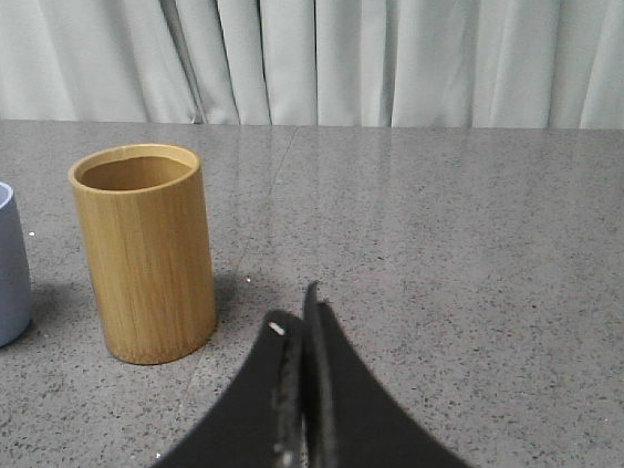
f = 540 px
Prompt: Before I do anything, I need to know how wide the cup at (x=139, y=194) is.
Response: 75 millimetres

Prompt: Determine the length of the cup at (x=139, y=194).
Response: 152 millimetres

